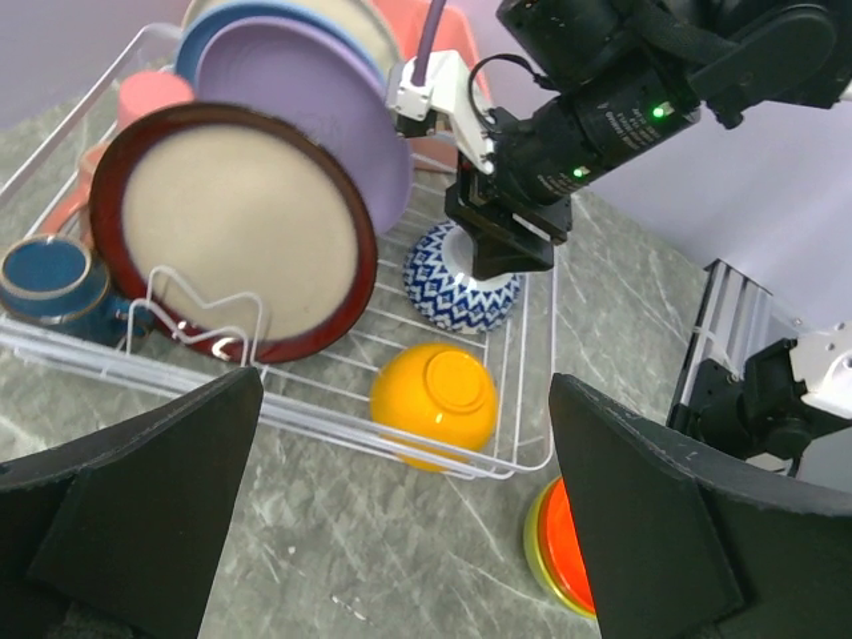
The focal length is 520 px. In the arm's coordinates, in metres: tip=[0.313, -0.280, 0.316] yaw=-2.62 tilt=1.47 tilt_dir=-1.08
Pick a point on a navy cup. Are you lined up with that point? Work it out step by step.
Navy cup: at (47, 273)
Where the gripper would land if lowered straight down: (298, 554)
Error right in the image ≈ -0.188 m
Error up in the image ≈ 0.135 m
Image right, in the arm's axes = (cos(yaw), sin(yaw)) = (cos(-2.62), sin(-2.62)) = (-0.867, -0.498)
Image up, in the arm's axes = (-sin(yaw), cos(yaw)) = (0.498, -0.867)
Move = error right × image right + error up × image up = -0.188 × (-0.867, -0.498) + 0.135 × (0.498, -0.867) = (0.230, -0.023) m
Goal = tip + move = (0.313, -0.280) + (0.230, -0.023) = (0.543, -0.303) m
Length of the move = √(0.230² + (-0.023)²) = 0.231 m
Lined up (within 0.02 m)? 0.231 ≥ 0.02, so no
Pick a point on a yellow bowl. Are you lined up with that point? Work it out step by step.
Yellow bowl: at (433, 400)
Where the gripper would land if lowered straight down: (298, 554)
Error right in the image ≈ 0.079 m
Error up in the image ≈ 0.103 m
Image right, in the arm's axes = (cos(yaw), sin(yaw)) = (cos(-2.62), sin(-2.62)) = (-0.867, -0.498)
Image up, in the arm's axes = (-sin(yaw), cos(yaw)) = (0.498, -0.867)
Move = error right × image right + error up × image up = 0.079 × (-0.867, -0.498) + 0.103 × (0.498, -0.867) = (-0.017, -0.129) m
Goal = tip + move = (0.313, -0.280) + (-0.017, -0.129) = (0.296, -0.409) m
Length of the move = √((-0.017)² + (-0.129)²) = 0.130 m
Lined up (within 0.02 m)? 0.130 ≥ 0.02, so no
